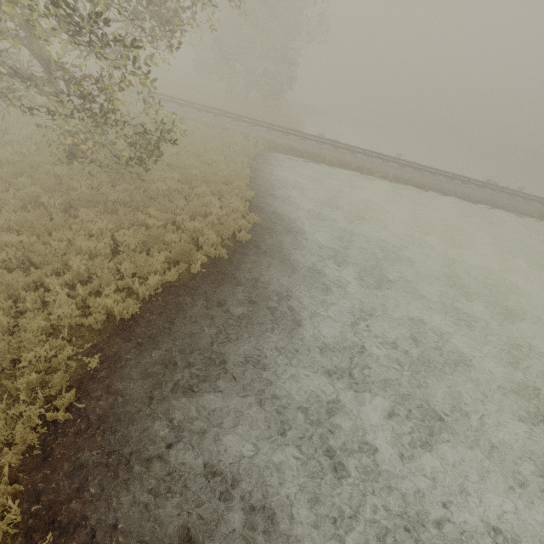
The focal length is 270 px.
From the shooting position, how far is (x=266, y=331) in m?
7.13

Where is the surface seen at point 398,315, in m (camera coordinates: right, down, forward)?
(4.18, 1.45, 9.01)

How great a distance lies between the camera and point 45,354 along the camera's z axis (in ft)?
16.3

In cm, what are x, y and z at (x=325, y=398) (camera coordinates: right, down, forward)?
(122, 285, 614)

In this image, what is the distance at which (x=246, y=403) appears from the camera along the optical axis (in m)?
5.62

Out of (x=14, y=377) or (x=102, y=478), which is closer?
(x=102, y=478)

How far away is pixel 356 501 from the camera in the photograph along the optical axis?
4809 mm

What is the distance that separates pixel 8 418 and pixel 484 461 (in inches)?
359

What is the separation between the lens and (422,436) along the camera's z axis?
6.02 m

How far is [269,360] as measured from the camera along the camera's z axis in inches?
256

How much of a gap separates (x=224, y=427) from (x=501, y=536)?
5389 mm

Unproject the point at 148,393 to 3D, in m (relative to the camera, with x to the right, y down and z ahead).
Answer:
(-2.40, 2.36, 5.27)

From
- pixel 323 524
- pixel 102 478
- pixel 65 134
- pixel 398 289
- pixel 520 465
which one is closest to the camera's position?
pixel 102 478

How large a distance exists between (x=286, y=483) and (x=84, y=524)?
9.89ft

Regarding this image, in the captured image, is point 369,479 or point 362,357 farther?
point 362,357

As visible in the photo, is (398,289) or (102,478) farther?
(398,289)

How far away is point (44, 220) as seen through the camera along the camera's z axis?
7.56 metres

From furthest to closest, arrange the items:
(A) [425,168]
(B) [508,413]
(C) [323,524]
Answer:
(A) [425,168]
(B) [508,413]
(C) [323,524]

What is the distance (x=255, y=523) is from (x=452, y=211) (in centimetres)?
2283

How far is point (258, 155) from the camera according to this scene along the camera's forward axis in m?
18.4

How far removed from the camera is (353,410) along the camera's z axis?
607 cm
